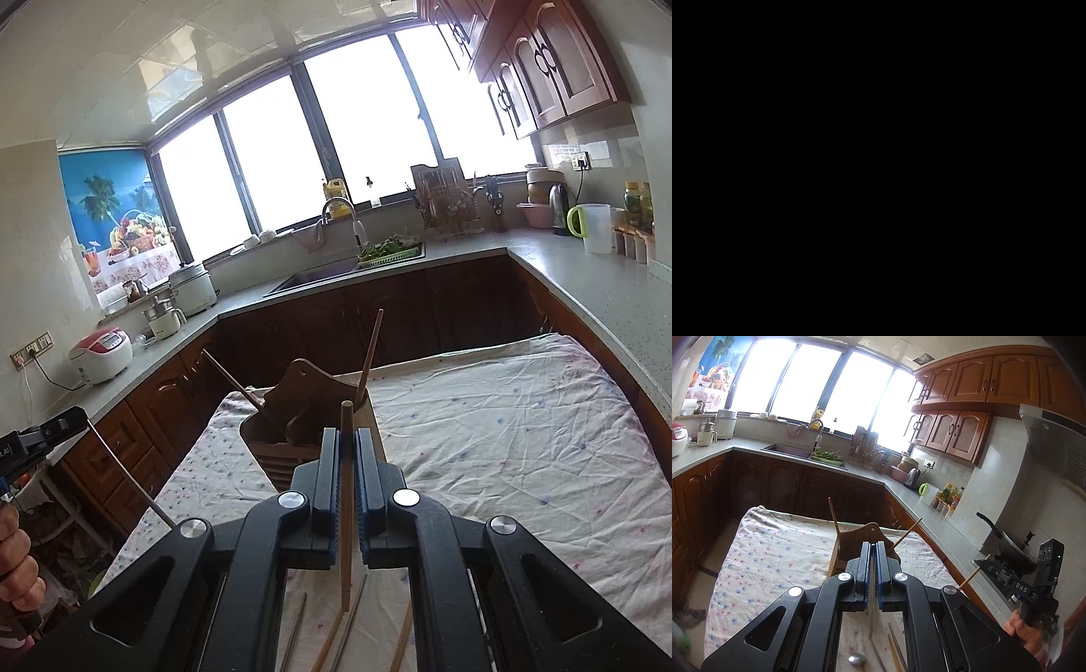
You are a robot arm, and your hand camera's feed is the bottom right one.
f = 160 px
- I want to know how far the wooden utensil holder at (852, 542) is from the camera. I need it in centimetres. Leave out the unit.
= 35.7
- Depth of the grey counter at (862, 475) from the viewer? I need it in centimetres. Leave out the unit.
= 138.7
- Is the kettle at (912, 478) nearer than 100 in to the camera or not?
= yes
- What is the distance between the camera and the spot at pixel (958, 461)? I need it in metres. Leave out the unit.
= 1.232
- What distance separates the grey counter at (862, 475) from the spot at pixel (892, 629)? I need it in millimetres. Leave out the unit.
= 1235
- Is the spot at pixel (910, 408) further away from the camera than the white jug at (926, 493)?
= yes
